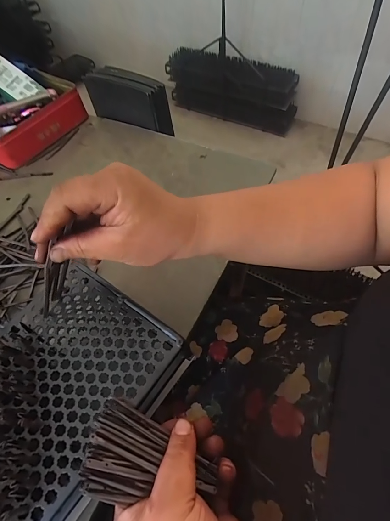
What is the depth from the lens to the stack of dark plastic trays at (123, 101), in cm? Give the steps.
Opposite edges: (83, 78), (174, 135)
Physical size across the line of sight ≈ 20.0 cm
Size in the image = √((174 - 83)² + (135 - 78)²) = 107 px
Focal length ≈ 300 px
Depth = focal length × physical size / size in the image = 300 × 20.0 / 107 = 56.1 cm
